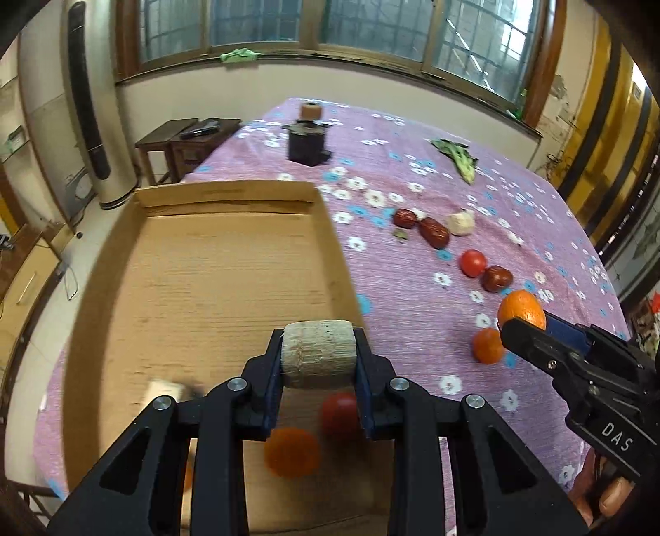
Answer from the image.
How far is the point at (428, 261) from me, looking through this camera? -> 25.8 centimeters
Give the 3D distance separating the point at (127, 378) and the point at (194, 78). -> 161.8 centimeters
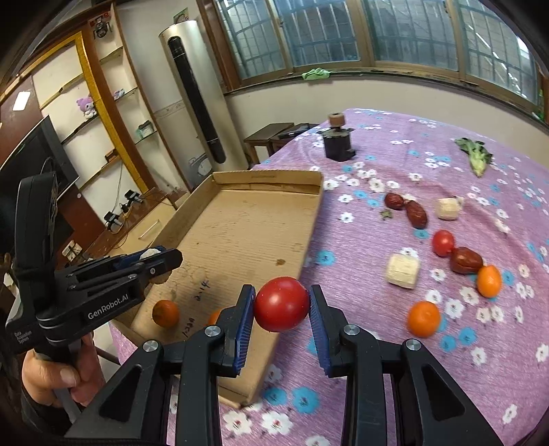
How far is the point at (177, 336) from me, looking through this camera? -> 19.8 centimeters
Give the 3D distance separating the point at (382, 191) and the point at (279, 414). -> 31.5 centimeters
